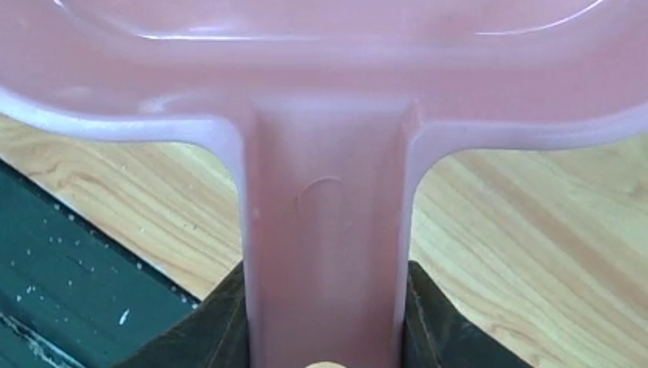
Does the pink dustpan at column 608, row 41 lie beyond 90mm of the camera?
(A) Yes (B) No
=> A
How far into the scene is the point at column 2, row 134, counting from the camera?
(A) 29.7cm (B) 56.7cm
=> A
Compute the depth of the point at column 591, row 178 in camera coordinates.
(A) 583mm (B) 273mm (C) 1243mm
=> B
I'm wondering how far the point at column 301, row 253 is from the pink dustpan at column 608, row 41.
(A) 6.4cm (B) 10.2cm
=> A
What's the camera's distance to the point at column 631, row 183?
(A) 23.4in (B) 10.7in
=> B
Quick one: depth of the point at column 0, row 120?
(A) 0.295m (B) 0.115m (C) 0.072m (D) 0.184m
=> A
